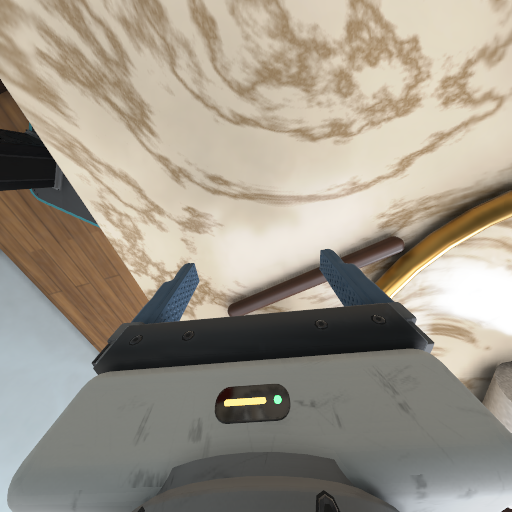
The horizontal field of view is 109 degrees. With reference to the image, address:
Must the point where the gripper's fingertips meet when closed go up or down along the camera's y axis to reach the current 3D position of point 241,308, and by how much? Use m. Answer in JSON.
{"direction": "down", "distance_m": 0.063}

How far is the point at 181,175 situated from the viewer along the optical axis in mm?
195

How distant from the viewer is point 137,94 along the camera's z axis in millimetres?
167

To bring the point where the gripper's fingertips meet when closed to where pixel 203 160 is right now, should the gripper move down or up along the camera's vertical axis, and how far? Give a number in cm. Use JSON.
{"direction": "up", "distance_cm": 10.9}

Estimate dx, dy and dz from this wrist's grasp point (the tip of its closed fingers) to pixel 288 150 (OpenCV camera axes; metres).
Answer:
(0.032, -0.117, 0.022)

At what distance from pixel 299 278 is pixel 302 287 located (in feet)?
0.039

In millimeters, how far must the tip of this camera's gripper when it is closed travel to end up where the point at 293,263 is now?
90

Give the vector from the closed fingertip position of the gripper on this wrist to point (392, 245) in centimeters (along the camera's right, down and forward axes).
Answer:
(15.6, -2.1, 4.5)

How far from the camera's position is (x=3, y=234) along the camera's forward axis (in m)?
1.142

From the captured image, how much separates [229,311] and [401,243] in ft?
0.748

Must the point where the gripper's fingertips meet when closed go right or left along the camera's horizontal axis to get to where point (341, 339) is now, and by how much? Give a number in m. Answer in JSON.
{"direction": "right", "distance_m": 0.027}

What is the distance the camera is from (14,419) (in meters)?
1.062

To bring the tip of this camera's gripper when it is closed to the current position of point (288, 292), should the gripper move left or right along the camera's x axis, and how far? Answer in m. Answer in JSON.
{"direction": "right", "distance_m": 0.041}

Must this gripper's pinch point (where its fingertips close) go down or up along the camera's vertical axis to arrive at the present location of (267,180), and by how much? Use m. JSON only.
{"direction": "up", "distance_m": 0.091}

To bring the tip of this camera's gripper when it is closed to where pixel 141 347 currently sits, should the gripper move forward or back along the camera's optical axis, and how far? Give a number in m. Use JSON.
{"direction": "back", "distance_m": 0.097}

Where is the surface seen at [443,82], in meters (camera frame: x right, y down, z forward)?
(0.169, -0.156, 0.163)

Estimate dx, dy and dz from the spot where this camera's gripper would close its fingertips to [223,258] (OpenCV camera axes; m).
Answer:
(-0.044, -0.006, 0.073)

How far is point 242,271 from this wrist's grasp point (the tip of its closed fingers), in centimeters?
8.5

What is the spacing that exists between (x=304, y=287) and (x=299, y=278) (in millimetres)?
13

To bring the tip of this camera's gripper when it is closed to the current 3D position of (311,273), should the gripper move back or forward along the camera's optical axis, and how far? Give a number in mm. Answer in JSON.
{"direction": "forward", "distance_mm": 68}
